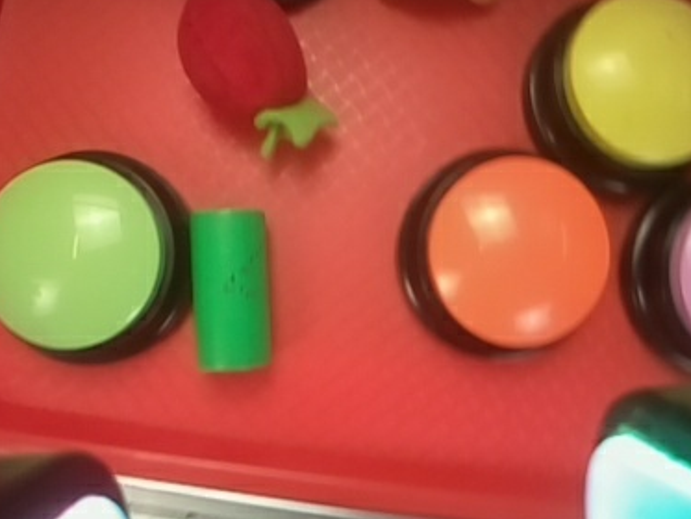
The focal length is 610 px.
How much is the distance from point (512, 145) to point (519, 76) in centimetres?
The distance from point (512, 145) to point (519, 76) is 3.1 cm.
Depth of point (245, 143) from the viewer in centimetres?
Point (245, 143) lies at roughly 26.4 cm from the camera.
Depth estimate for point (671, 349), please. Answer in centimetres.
The depth at point (671, 349) is 25.2 cm.
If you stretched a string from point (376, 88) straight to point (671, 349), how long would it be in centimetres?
A straight line from point (376, 88) to point (671, 349) would be 16.9 cm long.
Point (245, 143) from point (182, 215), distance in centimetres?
The vector from point (245, 143) to point (182, 215) has a length of 4.2 cm.
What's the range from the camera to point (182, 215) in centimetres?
Looking through the camera, point (182, 215) is about 25.1 cm away.
